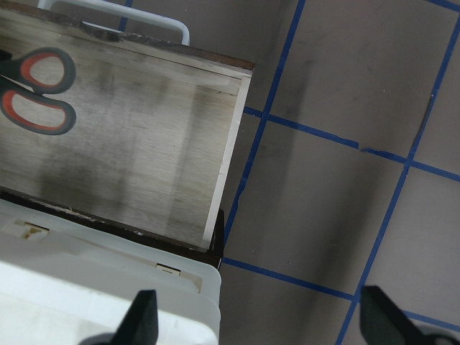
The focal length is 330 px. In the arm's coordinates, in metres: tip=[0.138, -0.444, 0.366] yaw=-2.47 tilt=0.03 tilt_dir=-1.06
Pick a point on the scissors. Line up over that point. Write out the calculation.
Scissors: pixel (16, 70)
Spot straight below the gripper: (239, 193)
Offset right in the image ~ -0.265 m
Offset up in the image ~ 0.168 m
Image right, in the arm's axes = (cos(yaw), sin(yaw)) = (cos(-2.47), sin(-2.47)) = (-0.783, -0.622)
Image up, in the arm's axes = (-sin(yaw), cos(yaw)) = (0.622, -0.783)
Move = offset right * image right + offset up * image up = -0.265 * (-0.783, -0.622) + 0.168 * (0.622, -0.783) = (0.312, 0.033) m
New position = tip + move = (0.138, -0.444) + (0.312, 0.033) = (0.450, -0.411) m
Distance to move = sqrt(0.312**2 + 0.033**2) = 0.314 m
Lined up already (within 0.02 m)? 0.314 >= 0.02, so no
